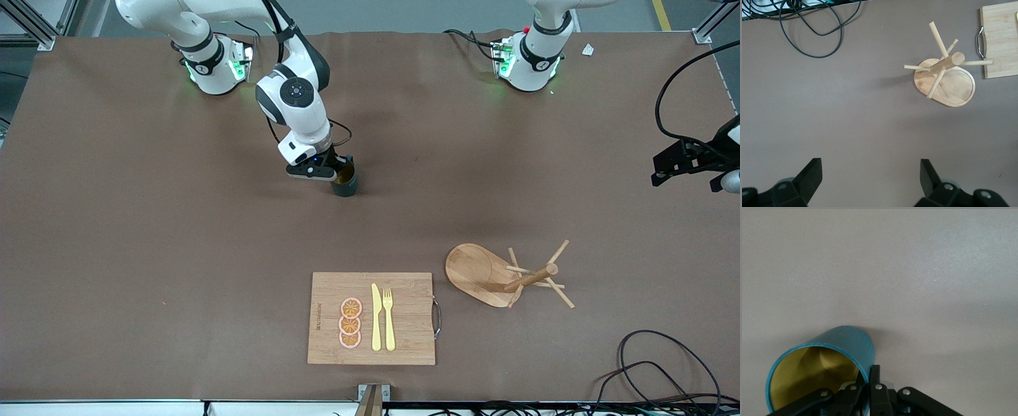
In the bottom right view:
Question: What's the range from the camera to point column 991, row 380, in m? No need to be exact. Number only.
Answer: 0.21

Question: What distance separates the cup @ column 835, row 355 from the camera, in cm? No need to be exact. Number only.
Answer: 21

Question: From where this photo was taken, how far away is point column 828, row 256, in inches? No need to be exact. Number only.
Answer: 8

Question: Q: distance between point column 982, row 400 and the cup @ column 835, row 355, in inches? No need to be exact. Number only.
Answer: 8

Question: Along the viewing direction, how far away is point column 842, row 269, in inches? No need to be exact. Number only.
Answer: 8

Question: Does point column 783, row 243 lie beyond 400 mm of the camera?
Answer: no

